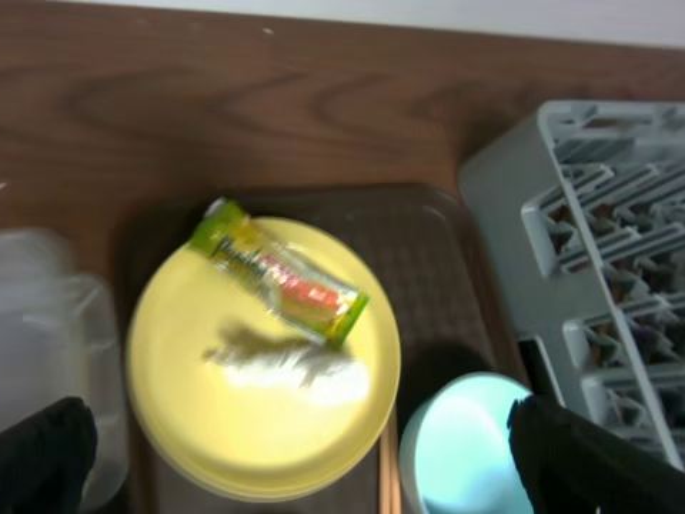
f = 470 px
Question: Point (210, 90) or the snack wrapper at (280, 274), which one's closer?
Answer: snack wrapper at (280, 274)

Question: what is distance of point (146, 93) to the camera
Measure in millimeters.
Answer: 357

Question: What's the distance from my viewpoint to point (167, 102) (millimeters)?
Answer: 362

